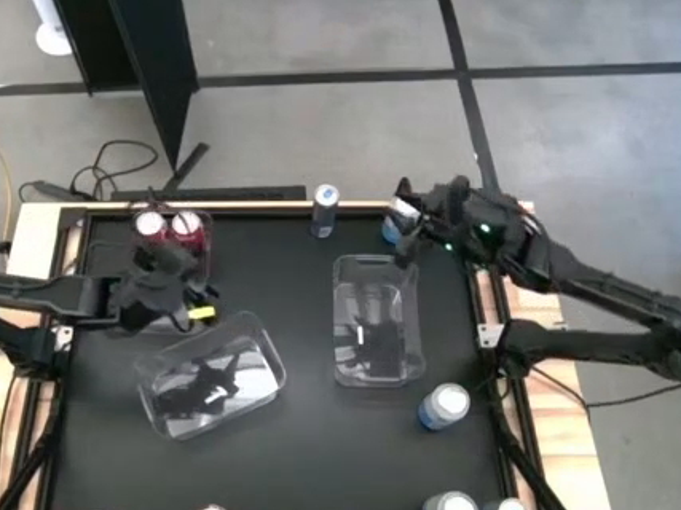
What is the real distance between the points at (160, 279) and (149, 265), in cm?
14.6
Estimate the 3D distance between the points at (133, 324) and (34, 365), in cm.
29.2
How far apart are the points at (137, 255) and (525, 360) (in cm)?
70.3
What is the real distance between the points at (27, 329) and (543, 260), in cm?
84.0
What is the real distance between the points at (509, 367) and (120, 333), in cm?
68.6
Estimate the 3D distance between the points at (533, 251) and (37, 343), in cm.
81.7
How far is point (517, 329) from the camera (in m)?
0.915
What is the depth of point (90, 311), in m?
0.707
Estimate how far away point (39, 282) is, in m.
0.708
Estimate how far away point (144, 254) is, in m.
0.828
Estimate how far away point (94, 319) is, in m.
0.721
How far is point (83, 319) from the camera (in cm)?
71.0
